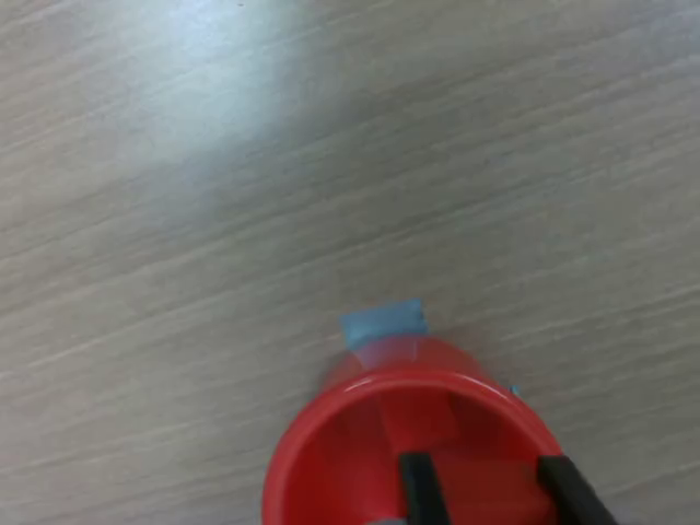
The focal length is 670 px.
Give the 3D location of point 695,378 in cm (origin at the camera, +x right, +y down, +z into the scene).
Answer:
(13.9, 4.6, 27.1)

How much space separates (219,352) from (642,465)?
18.0 centimetres

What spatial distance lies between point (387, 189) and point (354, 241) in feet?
0.080

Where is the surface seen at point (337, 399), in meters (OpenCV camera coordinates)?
(-0.004, 0.041, 0.204)

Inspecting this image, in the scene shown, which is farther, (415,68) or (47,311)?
(47,311)

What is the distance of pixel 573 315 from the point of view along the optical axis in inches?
10.59

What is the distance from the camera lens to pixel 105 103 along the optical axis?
0.264m

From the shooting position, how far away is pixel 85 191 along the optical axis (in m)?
0.270

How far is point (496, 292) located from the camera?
0.269 m

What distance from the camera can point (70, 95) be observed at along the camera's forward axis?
26.5 centimetres

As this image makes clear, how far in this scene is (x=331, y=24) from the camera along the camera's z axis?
257mm

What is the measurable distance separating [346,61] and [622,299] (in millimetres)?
143

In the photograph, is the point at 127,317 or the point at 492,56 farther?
the point at 127,317

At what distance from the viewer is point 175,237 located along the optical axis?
0.271m

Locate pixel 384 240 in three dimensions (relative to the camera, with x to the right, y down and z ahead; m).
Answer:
(0.014, -0.010, 0.268)

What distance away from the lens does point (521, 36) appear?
25.4 cm

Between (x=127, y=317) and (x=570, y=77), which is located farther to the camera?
(x=127, y=317)

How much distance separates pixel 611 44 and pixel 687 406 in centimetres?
14.6

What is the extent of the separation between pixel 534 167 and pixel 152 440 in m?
0.193

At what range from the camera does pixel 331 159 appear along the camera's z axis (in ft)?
0.867

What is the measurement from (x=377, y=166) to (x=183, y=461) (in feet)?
0.488
